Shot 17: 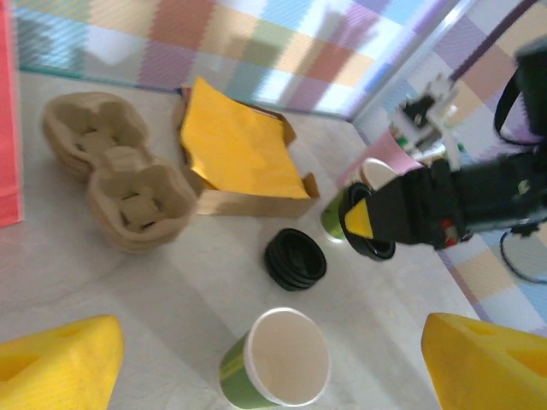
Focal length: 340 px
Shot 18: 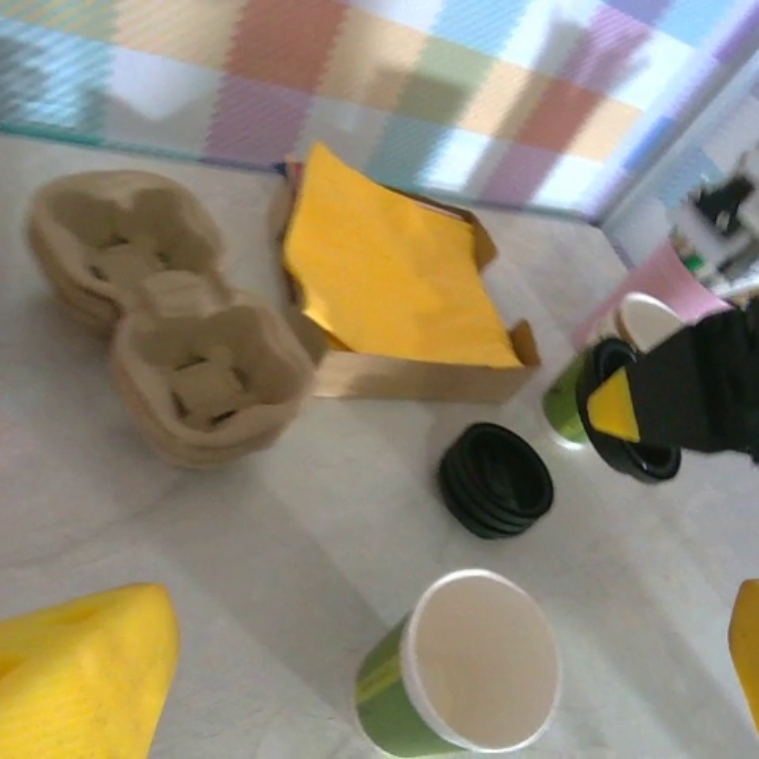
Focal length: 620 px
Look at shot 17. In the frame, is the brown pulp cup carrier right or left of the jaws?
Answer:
Left.
